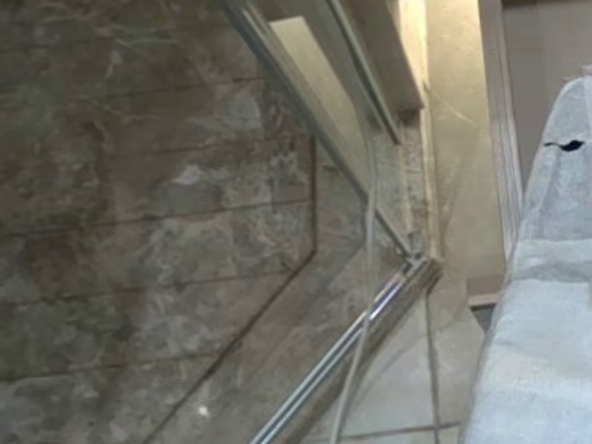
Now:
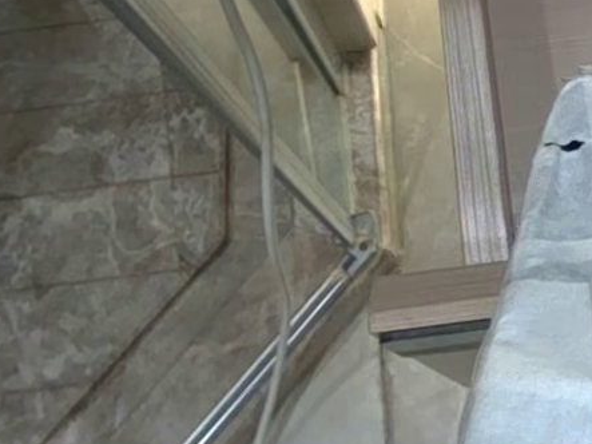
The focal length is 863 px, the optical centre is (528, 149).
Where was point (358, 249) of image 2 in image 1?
[414, 258]
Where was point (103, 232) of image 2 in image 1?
[224, 244]
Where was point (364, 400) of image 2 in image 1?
[416, 368]
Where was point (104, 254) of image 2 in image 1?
[225, 260]
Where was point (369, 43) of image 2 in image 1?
[419, 104]
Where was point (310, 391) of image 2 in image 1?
[377, 361]
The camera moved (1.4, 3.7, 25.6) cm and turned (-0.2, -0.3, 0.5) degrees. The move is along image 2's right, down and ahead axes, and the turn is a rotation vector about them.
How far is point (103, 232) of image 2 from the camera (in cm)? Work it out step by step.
In image 1: (224, 244)
Lens distortion: small
Corrected for the turn = (224, 244) rotated by (0.2, 0.3, -0.5) degrees = (230, 243)
Shift in x = 230 - 103 = 127 px
Pixels from centre = 230 - 528 = -298 px
Depth = (focal length * move right - pixels from centre * move ahead) / shift = (863 * 1.4 - (-298) * 25.6) / 127 = (1208.2 - (-7628.8)) / 127 = 8837 / 127 = 69.6 cm
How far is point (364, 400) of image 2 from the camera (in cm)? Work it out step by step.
In image 1: (416, 368)
Lens distortion: small
Corrected for the turn = (416, 368) rotated by (0.2, 0.3, -0.5) degrees = (423, 366)
Shift in x = 423 - 364 = 59 px
Pixels from centre = 423 - 528 = -105 px
Depth = (focal length * move right - pixels from centre * move ahead) / shift = (863 * 1.4 - (-105) * 25.6) / 59 = (1208.2 - (-2688)) / 59 = 3896.2 / 59 = 66.0 cm
